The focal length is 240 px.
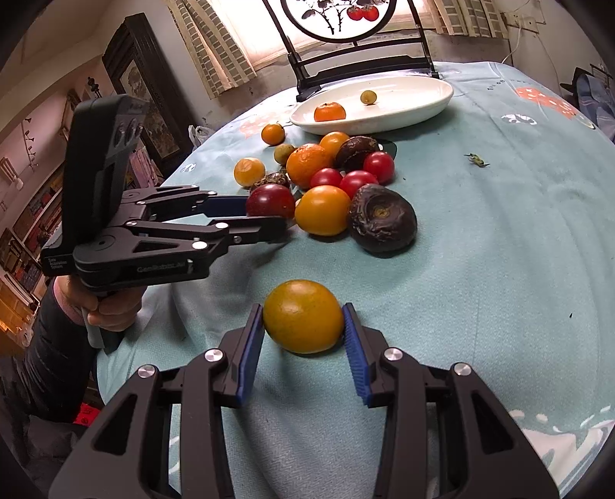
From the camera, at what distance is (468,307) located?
0.098 m

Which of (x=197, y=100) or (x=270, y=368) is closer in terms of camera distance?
(x=270, y=368)

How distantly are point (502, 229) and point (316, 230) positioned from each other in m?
0.129

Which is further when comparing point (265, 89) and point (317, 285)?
point (265, 89)

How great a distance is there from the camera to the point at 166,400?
0.188 ft

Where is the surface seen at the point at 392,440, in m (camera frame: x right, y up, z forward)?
(0.021, -0.047, 0.041)

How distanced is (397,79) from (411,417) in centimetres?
48.2

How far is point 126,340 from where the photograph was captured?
16.1 centimetres

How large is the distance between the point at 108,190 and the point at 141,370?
0.101 meters

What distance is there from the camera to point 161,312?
17.9 cm

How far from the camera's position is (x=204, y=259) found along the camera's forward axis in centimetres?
11.1

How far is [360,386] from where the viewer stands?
0.073 m

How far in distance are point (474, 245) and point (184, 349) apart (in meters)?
0.206

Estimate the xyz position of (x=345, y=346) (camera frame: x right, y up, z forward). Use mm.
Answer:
(19, -49, 113)

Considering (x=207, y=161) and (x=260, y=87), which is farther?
(x=260, y=87)

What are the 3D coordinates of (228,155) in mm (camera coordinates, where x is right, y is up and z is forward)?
(-148, 177, 406)

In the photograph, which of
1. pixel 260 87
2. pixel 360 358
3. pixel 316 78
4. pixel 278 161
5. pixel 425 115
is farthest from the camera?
pixel 260 87

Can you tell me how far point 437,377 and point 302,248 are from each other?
0.419 feet

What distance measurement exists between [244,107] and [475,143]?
1.494m

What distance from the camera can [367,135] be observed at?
258 millimetres

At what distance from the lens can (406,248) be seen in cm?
14.0

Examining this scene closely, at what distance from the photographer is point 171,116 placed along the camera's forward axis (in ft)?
4.064

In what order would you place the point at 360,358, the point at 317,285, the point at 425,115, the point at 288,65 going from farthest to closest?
the point at 288,65 → the point at 425,115 → the point at 317,285 → the point at 360,358
